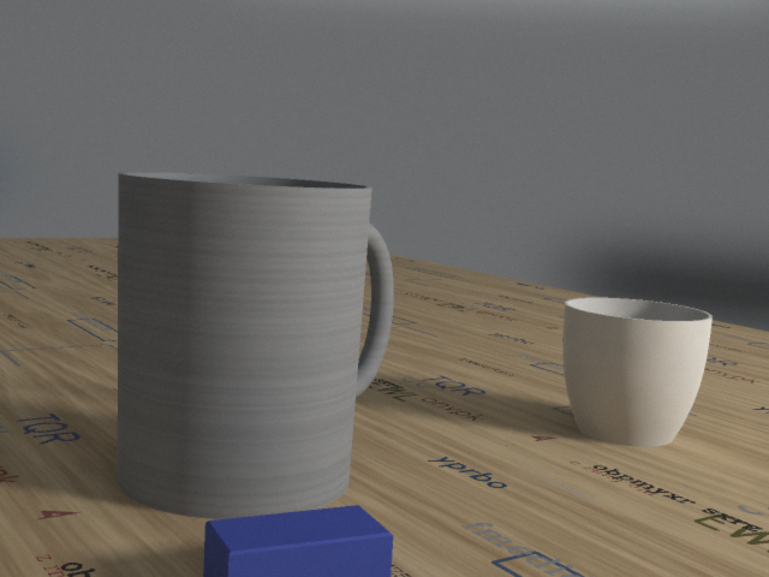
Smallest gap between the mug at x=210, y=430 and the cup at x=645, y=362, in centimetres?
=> 9.2
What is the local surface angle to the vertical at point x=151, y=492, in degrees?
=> 1
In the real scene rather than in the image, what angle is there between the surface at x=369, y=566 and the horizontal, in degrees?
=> 90
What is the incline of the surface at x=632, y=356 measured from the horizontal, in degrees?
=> 87
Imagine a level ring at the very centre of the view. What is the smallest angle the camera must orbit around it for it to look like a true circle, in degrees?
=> 82
